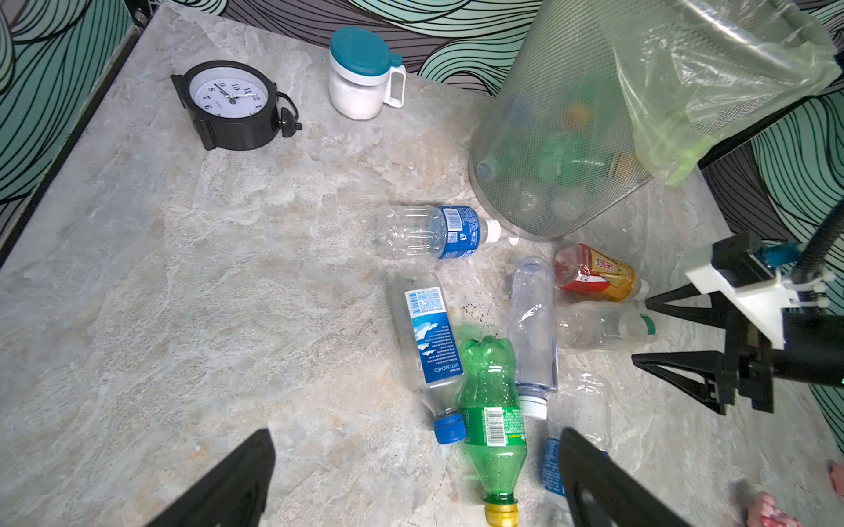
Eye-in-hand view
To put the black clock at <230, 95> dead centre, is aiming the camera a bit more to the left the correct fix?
yes
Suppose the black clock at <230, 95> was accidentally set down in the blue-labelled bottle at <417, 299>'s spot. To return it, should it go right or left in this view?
left
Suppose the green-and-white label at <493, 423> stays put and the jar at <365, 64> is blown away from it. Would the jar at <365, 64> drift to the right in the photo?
no
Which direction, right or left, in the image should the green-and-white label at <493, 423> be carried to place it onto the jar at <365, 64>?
left
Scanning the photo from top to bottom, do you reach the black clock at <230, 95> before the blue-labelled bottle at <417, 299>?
yes
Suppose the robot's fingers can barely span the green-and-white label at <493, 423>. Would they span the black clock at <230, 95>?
no
